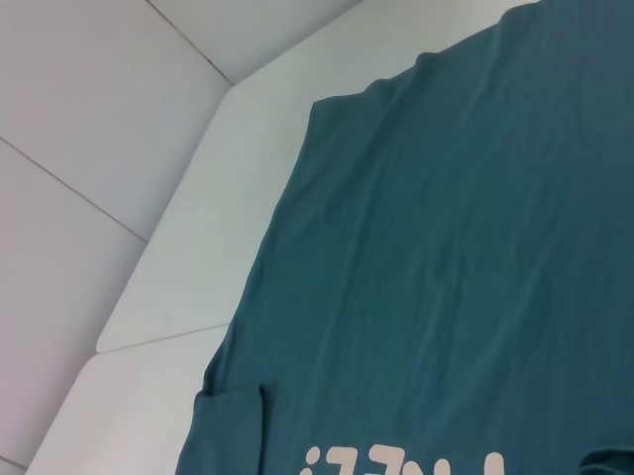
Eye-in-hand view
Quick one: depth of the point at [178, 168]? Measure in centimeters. The point at [178, 168] sits about 110.6 cm away.
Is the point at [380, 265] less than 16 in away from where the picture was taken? no
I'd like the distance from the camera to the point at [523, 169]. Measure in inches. Its depth is about 19.1 in.
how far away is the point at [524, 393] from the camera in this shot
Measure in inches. I'd estimate 14.4 in.
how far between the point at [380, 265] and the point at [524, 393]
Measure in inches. Somewhere around 7.8 in.
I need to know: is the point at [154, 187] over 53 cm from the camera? yes
